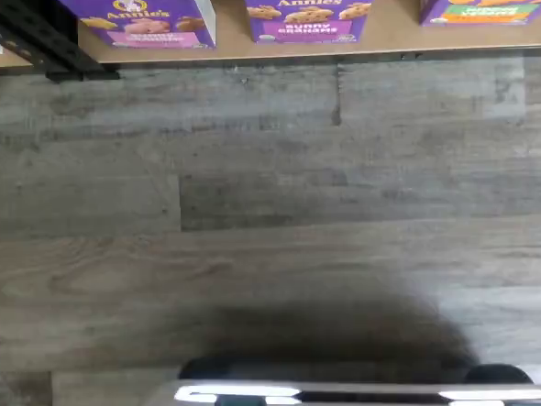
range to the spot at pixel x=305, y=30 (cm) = 69
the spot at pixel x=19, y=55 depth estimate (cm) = 72
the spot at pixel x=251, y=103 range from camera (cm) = 81
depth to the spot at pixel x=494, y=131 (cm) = 80
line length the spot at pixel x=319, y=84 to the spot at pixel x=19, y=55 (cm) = 40
